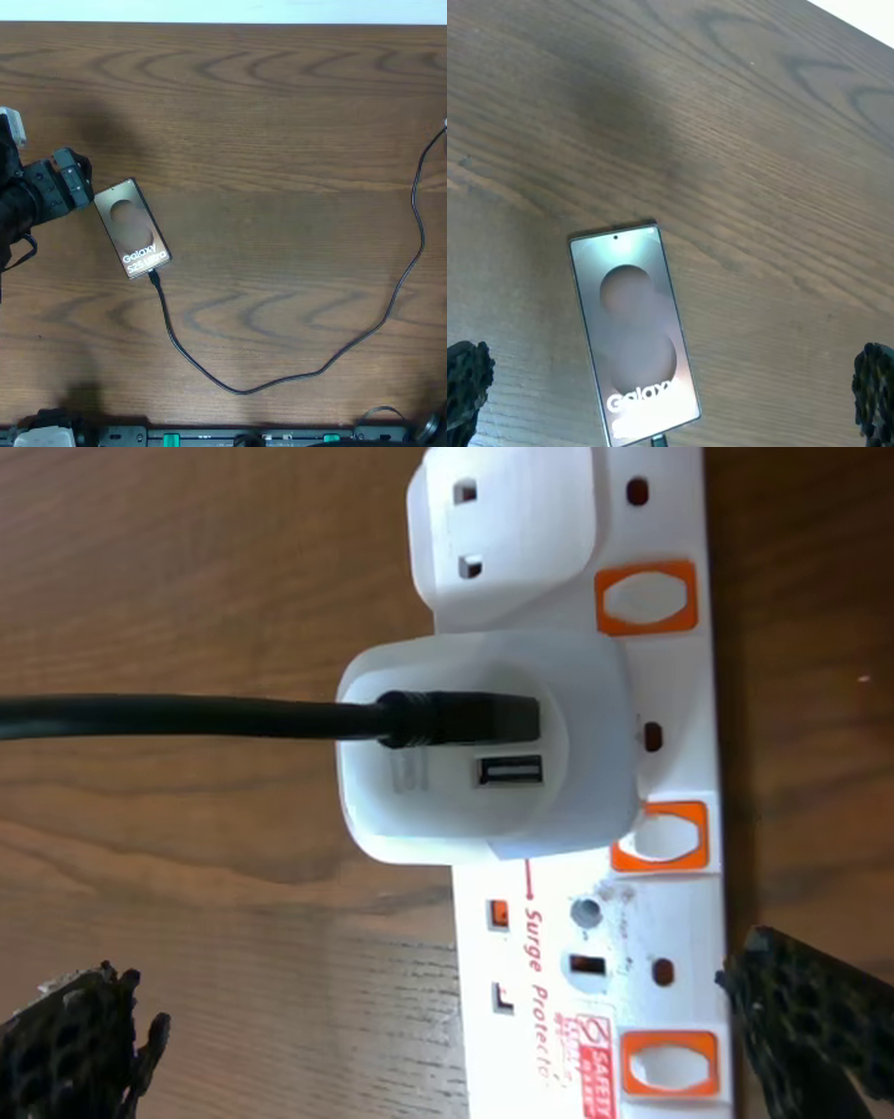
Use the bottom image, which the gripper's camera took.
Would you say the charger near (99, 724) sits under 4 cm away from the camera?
No.
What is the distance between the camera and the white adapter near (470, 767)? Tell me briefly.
Approximately 12.4 cm.
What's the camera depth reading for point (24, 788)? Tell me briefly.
About 29.4 cm.
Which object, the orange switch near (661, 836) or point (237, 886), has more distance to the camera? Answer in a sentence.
Point (237, 886) is further away.
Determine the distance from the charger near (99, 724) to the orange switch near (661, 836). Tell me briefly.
Straight line: 12.0 cm.
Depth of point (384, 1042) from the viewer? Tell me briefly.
Around 21.0 cm.
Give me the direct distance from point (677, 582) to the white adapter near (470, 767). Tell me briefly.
Approximately 6.4 cm.
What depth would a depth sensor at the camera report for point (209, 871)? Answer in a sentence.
Point (209, 871) sits about 24.1 cm away.
